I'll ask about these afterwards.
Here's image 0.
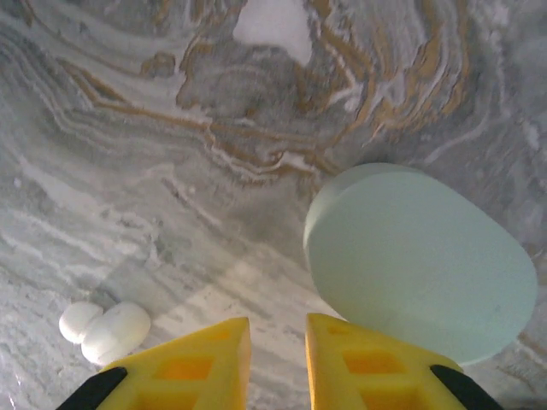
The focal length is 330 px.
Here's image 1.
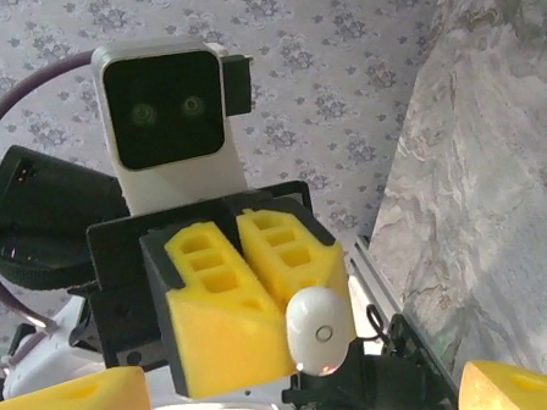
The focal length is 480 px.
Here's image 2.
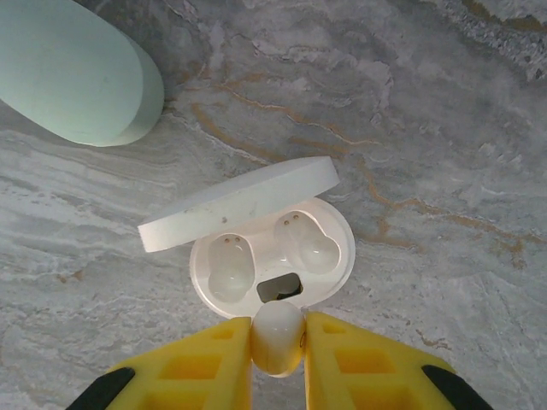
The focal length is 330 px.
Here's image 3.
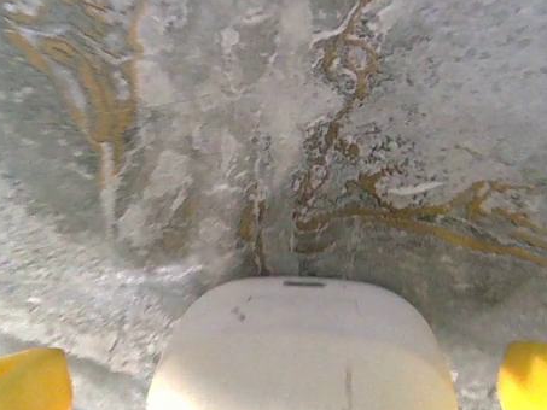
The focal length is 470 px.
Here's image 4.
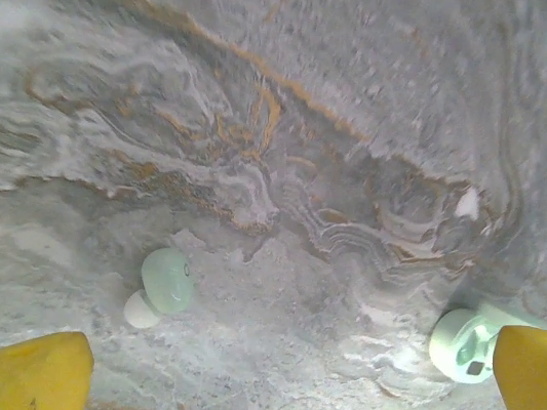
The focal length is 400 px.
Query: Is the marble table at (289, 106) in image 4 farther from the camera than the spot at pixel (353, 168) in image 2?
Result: yes
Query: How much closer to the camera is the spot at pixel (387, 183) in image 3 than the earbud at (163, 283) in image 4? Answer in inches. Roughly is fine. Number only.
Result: 2
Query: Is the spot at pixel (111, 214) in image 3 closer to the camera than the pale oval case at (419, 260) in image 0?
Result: no
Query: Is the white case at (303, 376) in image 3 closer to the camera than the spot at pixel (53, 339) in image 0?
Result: yes
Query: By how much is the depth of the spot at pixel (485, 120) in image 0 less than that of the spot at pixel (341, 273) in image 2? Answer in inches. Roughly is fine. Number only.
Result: 1
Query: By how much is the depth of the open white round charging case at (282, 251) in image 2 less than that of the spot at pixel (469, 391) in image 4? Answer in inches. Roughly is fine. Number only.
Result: 6
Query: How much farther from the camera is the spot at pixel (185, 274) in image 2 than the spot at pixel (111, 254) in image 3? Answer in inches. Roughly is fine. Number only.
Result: 1
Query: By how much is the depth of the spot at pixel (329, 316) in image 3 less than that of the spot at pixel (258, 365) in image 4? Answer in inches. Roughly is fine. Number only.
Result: 3
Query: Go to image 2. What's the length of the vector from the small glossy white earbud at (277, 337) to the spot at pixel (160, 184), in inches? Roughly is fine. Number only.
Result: 3
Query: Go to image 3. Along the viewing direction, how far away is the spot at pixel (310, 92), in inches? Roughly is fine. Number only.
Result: 3
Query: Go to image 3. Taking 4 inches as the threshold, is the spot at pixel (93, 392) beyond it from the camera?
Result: yes
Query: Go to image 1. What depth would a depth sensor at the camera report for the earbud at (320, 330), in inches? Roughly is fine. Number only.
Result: 4
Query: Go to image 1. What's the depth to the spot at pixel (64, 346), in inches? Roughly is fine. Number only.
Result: 14
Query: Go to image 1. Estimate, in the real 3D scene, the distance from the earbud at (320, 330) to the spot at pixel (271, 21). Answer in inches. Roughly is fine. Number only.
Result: 24
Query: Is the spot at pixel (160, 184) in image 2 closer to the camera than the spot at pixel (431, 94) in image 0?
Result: no
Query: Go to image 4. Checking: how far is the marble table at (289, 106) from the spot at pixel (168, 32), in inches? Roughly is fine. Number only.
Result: 2
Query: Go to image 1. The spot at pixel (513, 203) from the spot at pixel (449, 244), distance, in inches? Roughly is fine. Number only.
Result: 4
